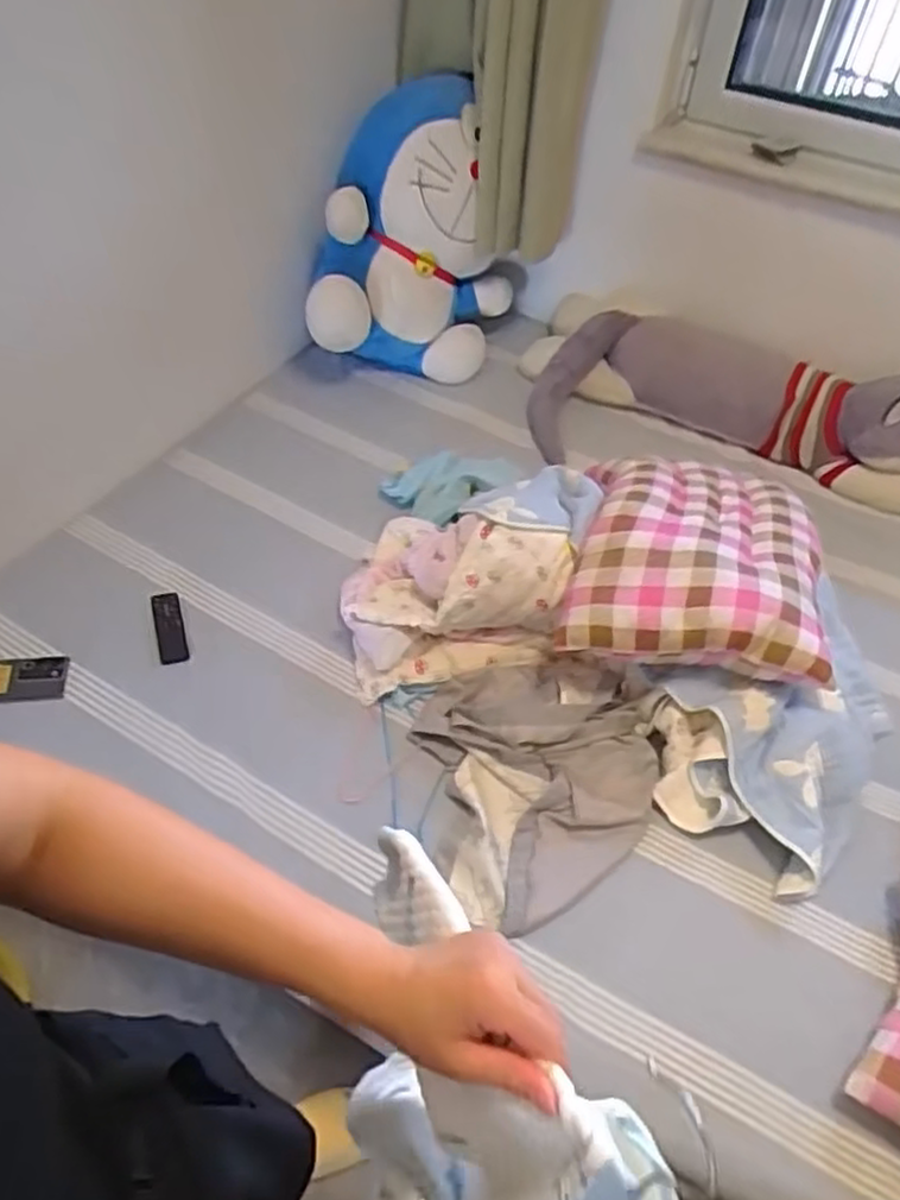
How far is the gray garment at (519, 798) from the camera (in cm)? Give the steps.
Opposite edges: (522, 667), (522, 936)
Physical span ~ 38.2 cm
Apparent span = 936 - 667 = 269 px
Focal length ~ 820 px
Distance from the camera = focal length * physical span / apparent span = 820 * 38.2 / 269 = 116.4 cm
